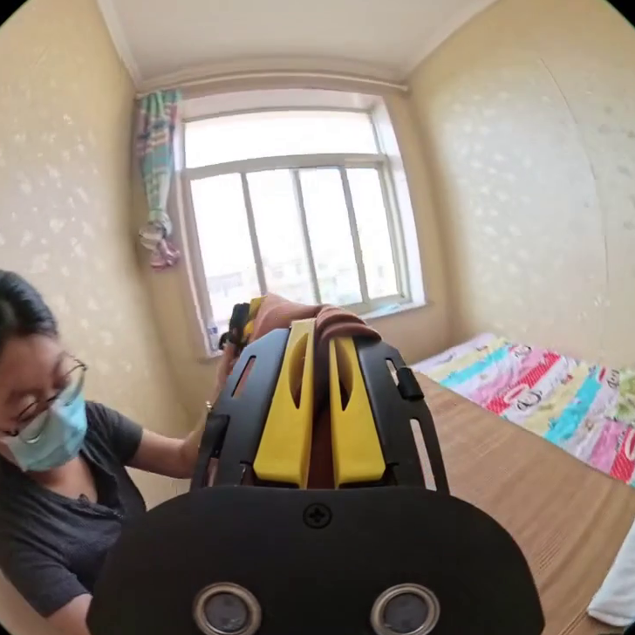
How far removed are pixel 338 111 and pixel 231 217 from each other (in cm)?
143.8

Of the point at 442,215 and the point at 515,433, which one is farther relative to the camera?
the point at 442,215

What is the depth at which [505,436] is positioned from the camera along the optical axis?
0.657 meters

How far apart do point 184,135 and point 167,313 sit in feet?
4.652

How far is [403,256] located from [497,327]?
954 millimetres

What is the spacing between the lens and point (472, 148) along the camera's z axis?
131.0 centimetres

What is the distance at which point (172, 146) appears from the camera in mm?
1198

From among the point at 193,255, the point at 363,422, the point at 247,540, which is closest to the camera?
the point at 247,540

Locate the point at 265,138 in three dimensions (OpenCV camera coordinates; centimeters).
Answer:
(-40.8, -143.8, 164.2)

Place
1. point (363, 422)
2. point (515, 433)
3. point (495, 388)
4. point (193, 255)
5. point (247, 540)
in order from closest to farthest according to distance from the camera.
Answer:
point (247, 540)
point (363, 422)
point (515, 433)
point (495, 388)
point (193, 255)

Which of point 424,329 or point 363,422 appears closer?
point 363,422

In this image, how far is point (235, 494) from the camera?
0.045 m

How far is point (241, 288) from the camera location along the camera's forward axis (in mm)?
1681

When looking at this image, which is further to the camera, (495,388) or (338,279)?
(338,279)

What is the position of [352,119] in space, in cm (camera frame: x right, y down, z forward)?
(33.1, -183.0, 183.8)

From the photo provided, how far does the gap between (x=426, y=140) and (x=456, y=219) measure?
30.18 inches

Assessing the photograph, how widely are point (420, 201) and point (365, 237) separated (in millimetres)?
565

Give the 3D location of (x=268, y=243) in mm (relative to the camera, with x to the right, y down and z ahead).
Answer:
(-357, -538, 1720)

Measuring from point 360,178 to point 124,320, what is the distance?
200.3cm

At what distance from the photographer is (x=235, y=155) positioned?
1.594 metres

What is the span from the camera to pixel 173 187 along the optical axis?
4.393 ft

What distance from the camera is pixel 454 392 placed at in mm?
1035

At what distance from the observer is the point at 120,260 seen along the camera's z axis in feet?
3.379
